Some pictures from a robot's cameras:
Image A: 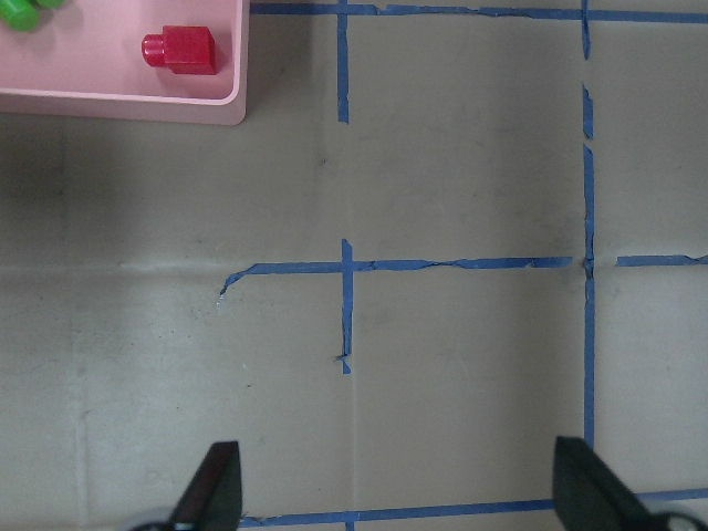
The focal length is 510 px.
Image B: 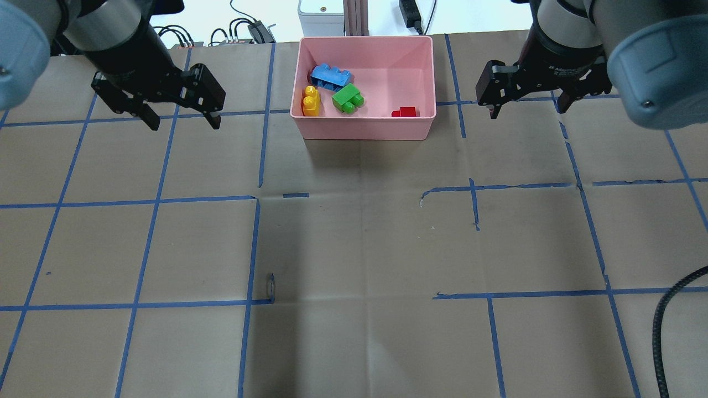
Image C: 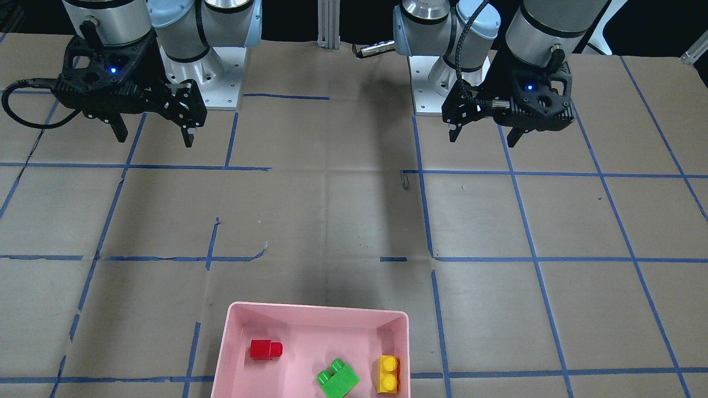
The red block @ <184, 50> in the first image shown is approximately 4.0 cm in width.
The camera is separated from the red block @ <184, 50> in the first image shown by 43.7 cm.
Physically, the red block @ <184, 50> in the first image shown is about 6.1 cm in length.
